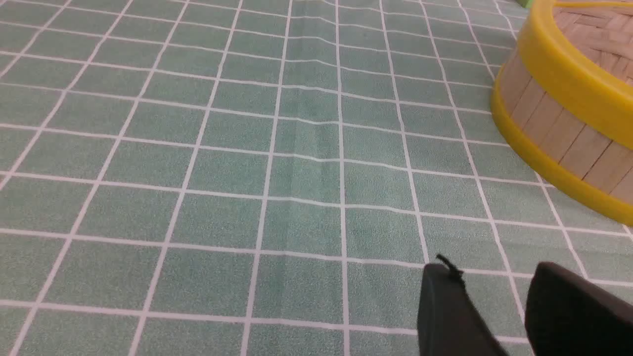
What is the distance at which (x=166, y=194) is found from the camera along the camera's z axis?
27.5cm

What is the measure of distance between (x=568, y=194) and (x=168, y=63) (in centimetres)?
33.3

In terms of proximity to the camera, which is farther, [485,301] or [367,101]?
[367,101]

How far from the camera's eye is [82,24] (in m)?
0.40

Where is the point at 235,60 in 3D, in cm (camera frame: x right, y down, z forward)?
(-7.5, -11.2, 40.5)

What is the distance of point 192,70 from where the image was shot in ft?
1.24

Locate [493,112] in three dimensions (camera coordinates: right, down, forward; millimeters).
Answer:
(154, -62, 394)

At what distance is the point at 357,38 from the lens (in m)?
0.46

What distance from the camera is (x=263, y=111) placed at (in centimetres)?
35.4

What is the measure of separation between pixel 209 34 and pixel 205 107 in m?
0.12

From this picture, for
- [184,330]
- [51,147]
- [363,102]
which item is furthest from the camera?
[363,102]

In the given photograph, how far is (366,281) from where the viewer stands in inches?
9.94

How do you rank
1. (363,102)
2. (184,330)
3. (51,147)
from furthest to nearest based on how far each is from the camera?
(363,102) > (51,147) > (184,330)

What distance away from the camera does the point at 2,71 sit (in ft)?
1.10

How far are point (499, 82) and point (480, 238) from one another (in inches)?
6.72

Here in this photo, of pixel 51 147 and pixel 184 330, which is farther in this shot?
pixel 51 147

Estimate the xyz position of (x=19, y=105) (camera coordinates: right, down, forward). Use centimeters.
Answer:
(-20.7, -5.5, 31.1)

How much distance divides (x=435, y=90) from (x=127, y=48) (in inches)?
10.81

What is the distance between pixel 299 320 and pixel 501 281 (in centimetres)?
12.5

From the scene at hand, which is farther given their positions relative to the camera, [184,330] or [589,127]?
[589,127]

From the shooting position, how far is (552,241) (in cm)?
30.0

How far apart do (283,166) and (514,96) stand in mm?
197

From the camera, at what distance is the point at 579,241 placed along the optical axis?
1.000 ft
